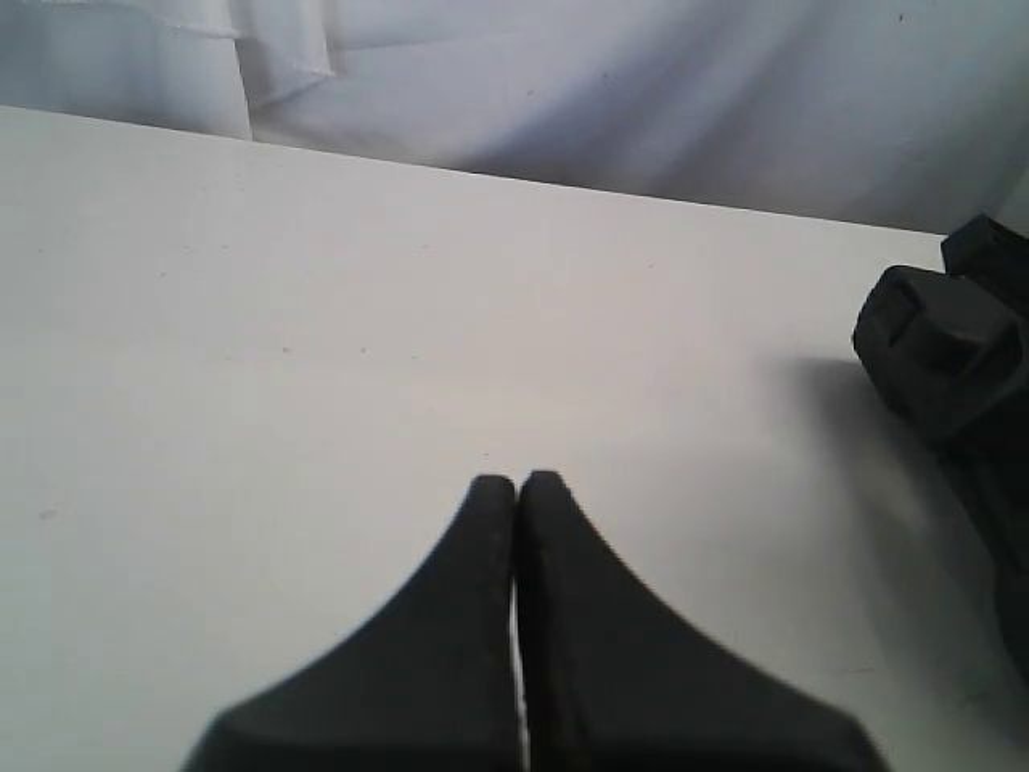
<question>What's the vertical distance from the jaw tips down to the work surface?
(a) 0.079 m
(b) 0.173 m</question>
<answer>(b)</answer>
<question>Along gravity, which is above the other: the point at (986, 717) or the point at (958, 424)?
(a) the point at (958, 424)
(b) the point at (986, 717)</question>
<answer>(a)</answer>
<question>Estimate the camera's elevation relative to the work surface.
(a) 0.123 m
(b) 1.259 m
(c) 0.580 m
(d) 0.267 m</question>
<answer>(d)</answer>
